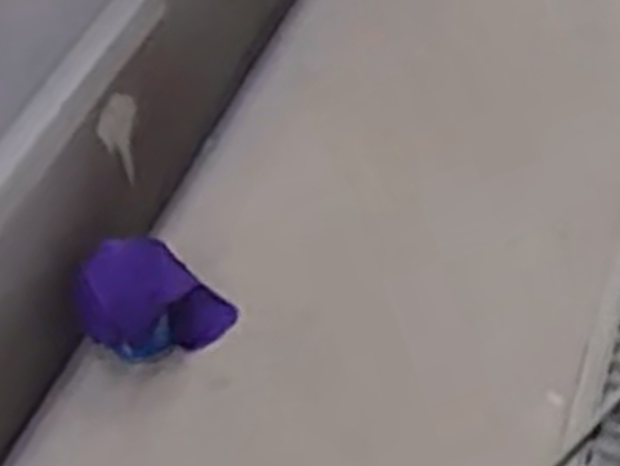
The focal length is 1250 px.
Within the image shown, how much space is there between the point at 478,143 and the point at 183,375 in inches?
28.69

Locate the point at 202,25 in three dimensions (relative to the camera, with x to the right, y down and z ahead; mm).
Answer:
(-169, -330, 2030)

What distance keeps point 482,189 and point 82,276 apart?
0.71 m

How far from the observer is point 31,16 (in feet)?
5.12

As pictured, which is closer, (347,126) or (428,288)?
(428,288)

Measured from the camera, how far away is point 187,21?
1.97 meters

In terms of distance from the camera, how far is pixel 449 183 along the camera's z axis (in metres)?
2.19

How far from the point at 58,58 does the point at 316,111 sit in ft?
2.55

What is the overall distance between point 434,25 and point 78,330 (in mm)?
1004

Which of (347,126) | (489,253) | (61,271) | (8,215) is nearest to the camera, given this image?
(8,215)

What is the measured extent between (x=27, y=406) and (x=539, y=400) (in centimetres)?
71.8

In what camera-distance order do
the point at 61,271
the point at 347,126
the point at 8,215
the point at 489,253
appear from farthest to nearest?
the point at 347,126 > the point at 489,253 > the point at 61,271 > the point at 8,215

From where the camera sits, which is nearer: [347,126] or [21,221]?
[21,221]

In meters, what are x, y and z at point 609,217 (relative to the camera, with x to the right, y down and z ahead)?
(0.504, -0.026, 2.077)

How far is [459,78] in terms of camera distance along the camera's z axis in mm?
2396

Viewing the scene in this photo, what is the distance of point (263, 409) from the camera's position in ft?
5.98

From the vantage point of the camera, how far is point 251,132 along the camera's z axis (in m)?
2.26

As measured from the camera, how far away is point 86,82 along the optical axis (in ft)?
5.65

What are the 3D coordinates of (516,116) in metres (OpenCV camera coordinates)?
(0.383, -0.217, 2.311)

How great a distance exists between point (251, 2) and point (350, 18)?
0.32 metres

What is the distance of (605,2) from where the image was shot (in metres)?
2.46

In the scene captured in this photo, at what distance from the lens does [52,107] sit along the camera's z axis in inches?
64.75

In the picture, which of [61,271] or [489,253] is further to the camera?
[489,253]
